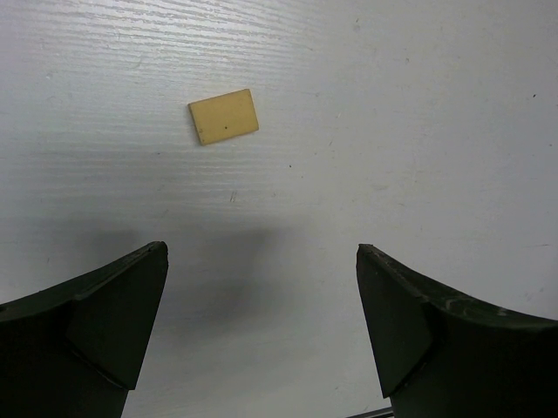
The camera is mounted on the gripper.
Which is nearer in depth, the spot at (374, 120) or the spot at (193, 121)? The spot at (193, 121)
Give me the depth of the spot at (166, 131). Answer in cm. Approx. 18.1 centimeters
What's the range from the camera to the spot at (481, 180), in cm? Approx. 26.4 centimeters
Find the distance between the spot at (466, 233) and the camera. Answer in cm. Approx. 27.7 centimeters
